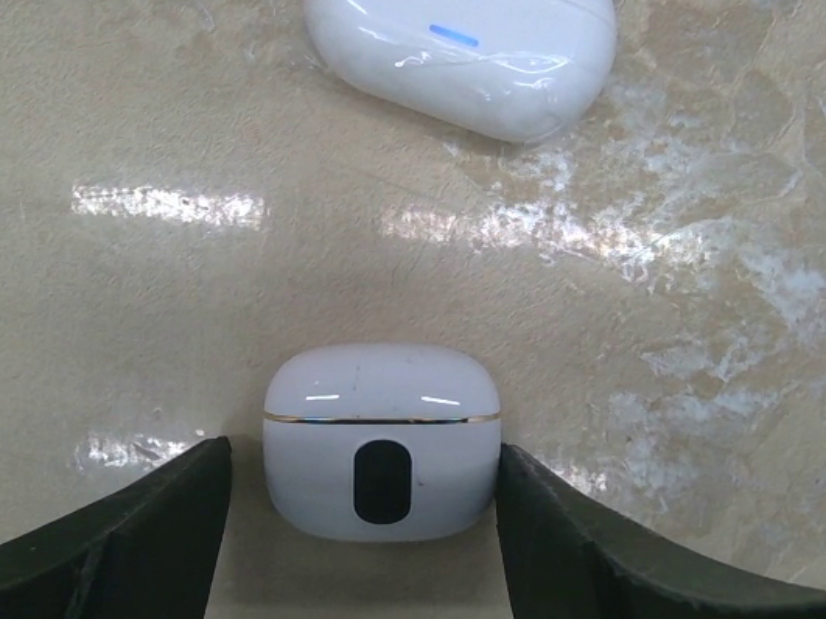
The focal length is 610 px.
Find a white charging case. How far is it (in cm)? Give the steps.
Pixel: (503, 58)
Edges: (325, 61), (612, 61)
Size in pixels = 612 − 325 = 287 px
Physical size ≈ 6.0 cm
Distance from the camera = focal length × physical size ÷ size in pixels = 610 × 6.0 ÷ 287 = 12.8 cm
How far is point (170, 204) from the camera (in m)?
0.145
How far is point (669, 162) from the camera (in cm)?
14.6
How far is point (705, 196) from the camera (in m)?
0.147
